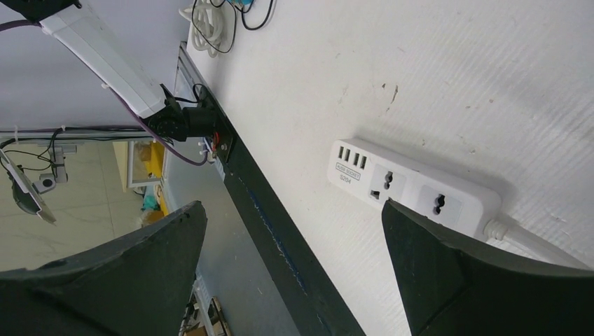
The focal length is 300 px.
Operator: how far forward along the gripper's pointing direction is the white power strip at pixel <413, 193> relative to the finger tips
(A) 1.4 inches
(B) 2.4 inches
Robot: B
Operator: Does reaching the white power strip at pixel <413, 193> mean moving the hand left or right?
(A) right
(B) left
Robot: A
